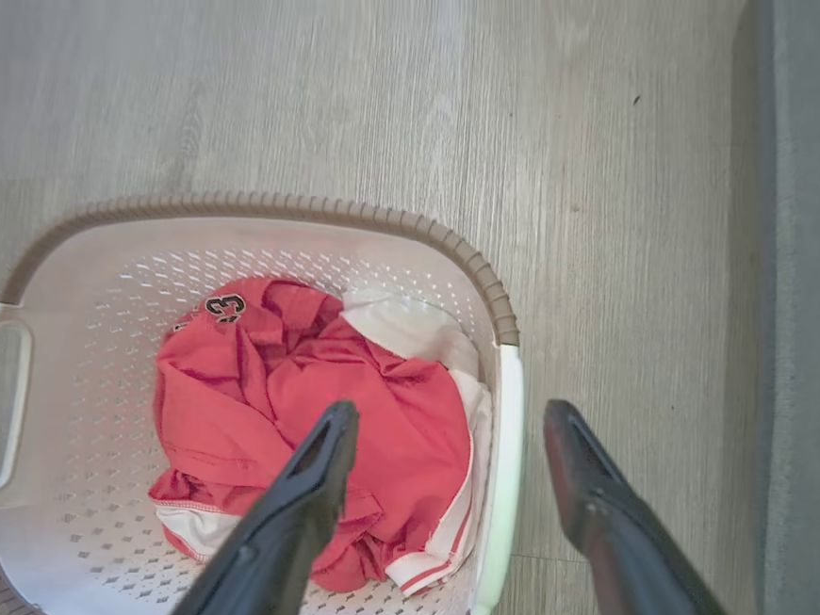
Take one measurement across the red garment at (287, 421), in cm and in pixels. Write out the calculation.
Real span ≈ 21.6 cm
Edge pixels: (157, 357), (450, 501)
Span in pixels = √((450 - 157)² + (501 - 357)²) = 326 px
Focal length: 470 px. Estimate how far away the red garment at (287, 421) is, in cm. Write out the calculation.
Depth = focal length × real span / span in pixels = 470 × 21.6 / 326 = 31.1 cm
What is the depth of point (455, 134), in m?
0.409
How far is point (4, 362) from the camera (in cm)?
44.5
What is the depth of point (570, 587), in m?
0.335
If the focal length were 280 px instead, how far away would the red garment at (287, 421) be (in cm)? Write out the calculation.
Depth = focal length × real span / span in pixels = 280 × 21.6 / 326 = 18.6 cm
